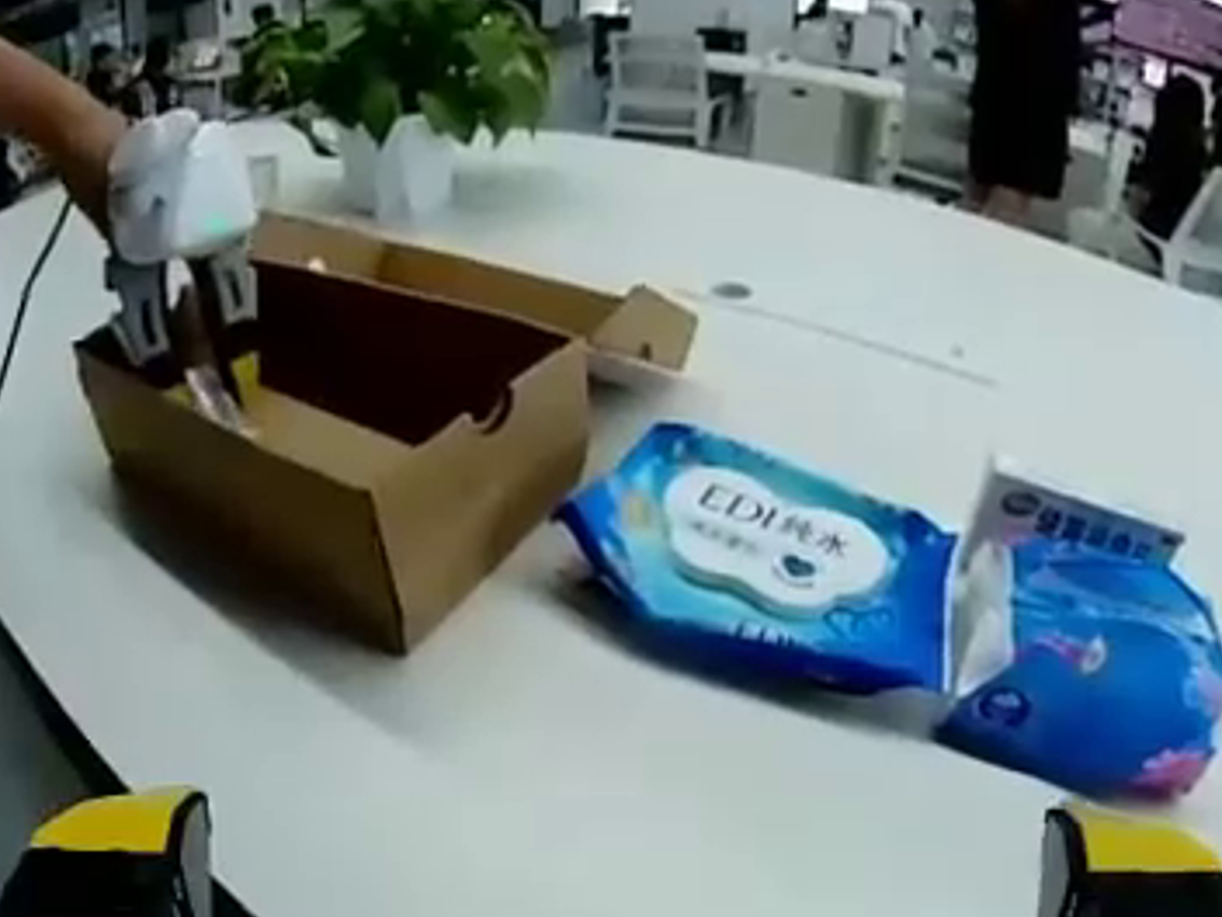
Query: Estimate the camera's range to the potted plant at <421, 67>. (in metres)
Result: It's about 0.713 m away.
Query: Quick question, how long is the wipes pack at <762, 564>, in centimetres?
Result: Looks like 17.5 cm.
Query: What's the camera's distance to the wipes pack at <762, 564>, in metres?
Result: Somewhere near 0.319 m.
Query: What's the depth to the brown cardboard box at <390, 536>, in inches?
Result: Estimated at 10.7 in.
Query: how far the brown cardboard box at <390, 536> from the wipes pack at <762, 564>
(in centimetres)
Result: Close to 15.9 cm.
